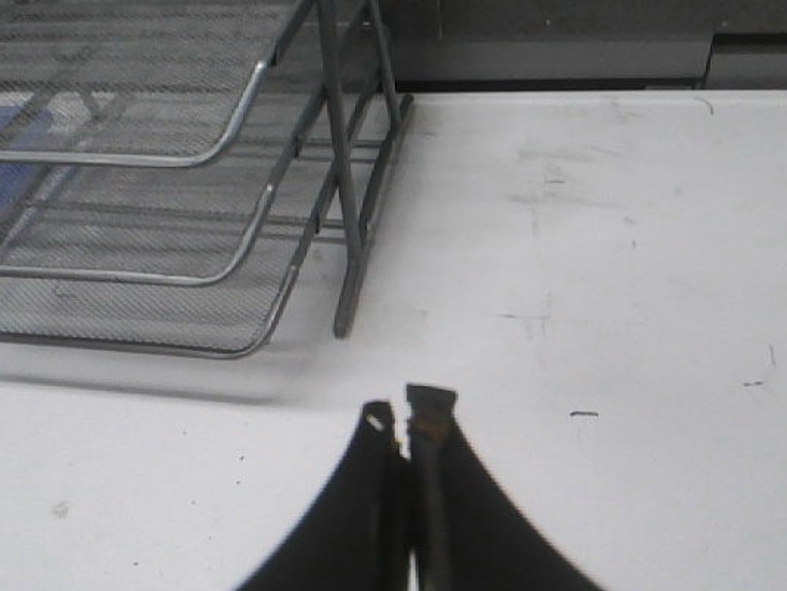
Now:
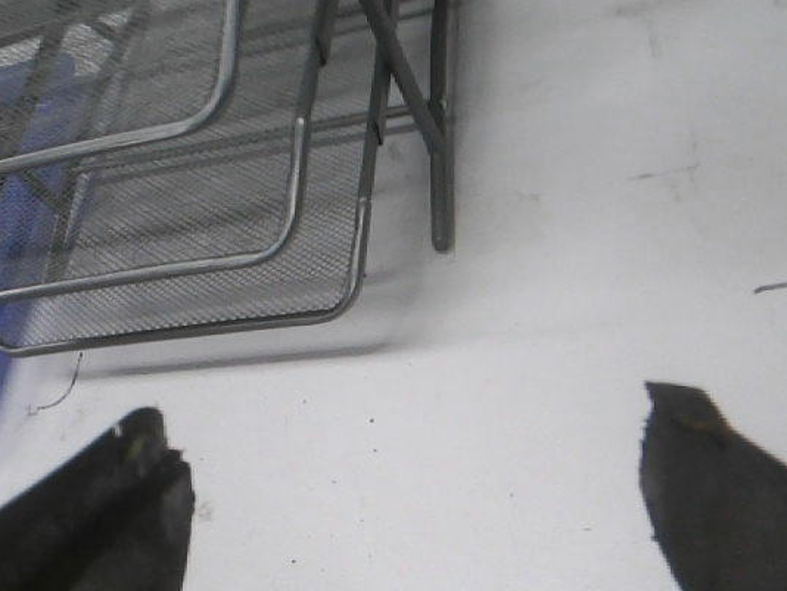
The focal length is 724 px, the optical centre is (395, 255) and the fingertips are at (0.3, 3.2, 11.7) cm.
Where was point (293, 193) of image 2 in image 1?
[247, 237]
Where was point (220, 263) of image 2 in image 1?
[162, 279]
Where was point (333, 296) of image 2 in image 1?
[244, 341]
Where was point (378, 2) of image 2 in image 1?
[343, 128]
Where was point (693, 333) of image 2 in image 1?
[520, 436]
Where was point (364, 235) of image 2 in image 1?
[287, 295]
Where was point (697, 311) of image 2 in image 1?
[526, 421]
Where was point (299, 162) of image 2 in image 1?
[259, 218]
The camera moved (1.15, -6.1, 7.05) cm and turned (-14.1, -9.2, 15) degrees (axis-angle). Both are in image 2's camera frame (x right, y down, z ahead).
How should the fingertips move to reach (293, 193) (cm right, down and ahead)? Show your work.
Same point in image 1: (247, 237)
Lens distortion: small
Corrected for the turn = (247, 237) rotated by (14.1, 9.2, -15) degrees = (339, 83)
Disparity in y = 83 - 193 = -110 px
Pixels from centre = 83 - 255 = -172 px
Depth = (focal length * move down - pixels from centre * move ahead) / disparity = (724 * (-6.1) - (-172) * 7.05) / (-110) = (-4416.4 - (-1212.6)) / (-110) = -3203.8 / (-110) = 29.1 cm
Right of the camera = (x - centre x) * depth / focal length = (293 - 395) * 29.1 / 724 = -4.1 cm
Down from the camera = (y - centre y) * depth / focal length = (193 - 255) * 29.1 / 724 = -2.5 cm
Offset = (right, down, depth) - fingertips = (-4.1, -2.5, 29.1) - (0.3, 3.2, 11.7) = (-4.4, -5.7, 17.4) cm
Between the fingers? no
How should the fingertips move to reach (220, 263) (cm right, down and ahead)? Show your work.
Same point in image 1: (162, 279)
Lens distortion: small
Corrected for the turn = (162, 279) rotated by (14.1, 9.2, -15) degrees = (273, 146)
Disparity in y = 146 - 263 = -117 px
Pixels from centre = 146 - 255 = -109 px
Depth = (focal length * move down - pixels from centre * move ahead) / disparity = (724 * (-6.1) - (-109) * 7.05) / (-117) = (-4416.4 - (-768.45)) / (-117) = -3647.95 / (-117) = 31.2 cm
Right of the camera = (x - centre x) * depth / focal length = (220 - 395) * 31.2 / 724 = -7.5 cm
Down from the camera = (y - centre y) * depth / focal length = (263 - 255) * 31.2 / 724 = 0.3 cm
Offset = (right, down, depth) - fingertips = (-7.5, 0.3, 31.2) - (0.3, 3.2, 11.7) = (-7.8, -2.9, 19.5) cm
Between the fingers? no
